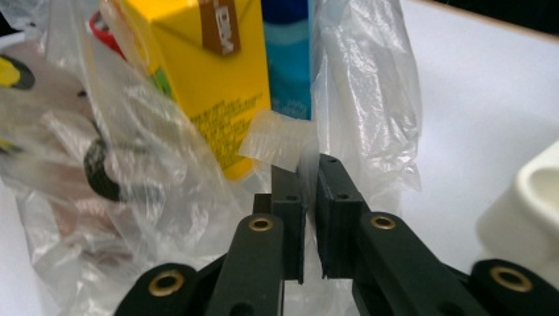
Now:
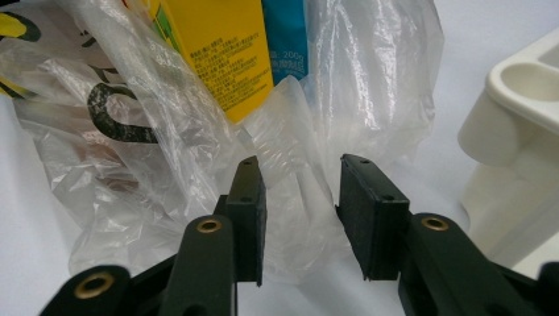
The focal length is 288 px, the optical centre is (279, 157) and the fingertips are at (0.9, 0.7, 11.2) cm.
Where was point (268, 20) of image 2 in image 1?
[272, 72]
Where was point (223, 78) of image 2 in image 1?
[223, 139]
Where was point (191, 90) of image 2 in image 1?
[191, 146]
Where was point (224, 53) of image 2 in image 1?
[226, 115]
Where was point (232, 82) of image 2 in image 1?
[232, 142]
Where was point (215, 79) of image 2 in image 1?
[215, 141]
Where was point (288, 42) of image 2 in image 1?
[291, 92]
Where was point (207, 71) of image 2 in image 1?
[207, 134]
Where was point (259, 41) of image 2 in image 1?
[262, 100]
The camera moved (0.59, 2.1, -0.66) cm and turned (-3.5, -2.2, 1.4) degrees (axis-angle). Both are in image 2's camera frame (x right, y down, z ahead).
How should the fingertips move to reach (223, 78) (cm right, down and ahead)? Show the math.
Match in image 1: (223, 139)
Lens distortion: small
With the camera's turn undone = (223, 139) rotated by (3.5, 2.2, -1.4) degrees = (233, 123)
Disparity in y = 123 - 78 = 45 px
Pixels from centre = 123 - 157 = -34 px
Depth = (focal length * move down - pixels from centre * move ahead) / disparity = (288 * 2.1 - (-34) * (-0.66)) / 45 = (604.8 - 22.44) / 45 = 582.36 / 45 = 12.9 cm
Right of the camera = (x - centre x) * depth / focal length = (223 - 279) * 12.9 / 288 = -2.5 cm
Down from the camera = (y - centre y) * depth / focal length = (78 - 157) * 12.9 / 288 = -3.5 cm
Offset = (right, down, depth) - fingertips = (-2.5, -3.5, 12.9) - (0.9, 0.7, 11.2) = (-3.4, -4.2, 1.7) cm
Between the fingers? no
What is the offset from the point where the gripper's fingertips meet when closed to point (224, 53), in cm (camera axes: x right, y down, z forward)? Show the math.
Match in image 1: (226, 115)
Lens distortion: small
With the camera's turn undone = (226, 115) rotated by (3.5, 2.2, -1.4) degrees = (236, 98)
Disparity in y = 98 - 53 = 45 px
Pixels from centre = 98 - 157 = -59 px
Depth = (focal length * move down - pixels from centre * move ahead) / disparity = (288 * 2.1 - (-59) * (-0.66)) / 45 = (604.8 - 38.94) / 45 = 565.86 / 45 = 12.6 cm
Right of the camera = (x - centre x) * depth / focal length = (224 - 279) * 12.6 / 288 = -2.4 cm
Down from the camera = (y - centre y) * depth / focal length = (53 - 157) * 12.6 / 288 = -4.5 cm
Offset = (right, down, depth) - fingertips = (-2.4, -4.5, 12.6) - (0.9, 0.7, 11.2) = (-3.3, -5.2, 1.4) cm
Between the fingers? no
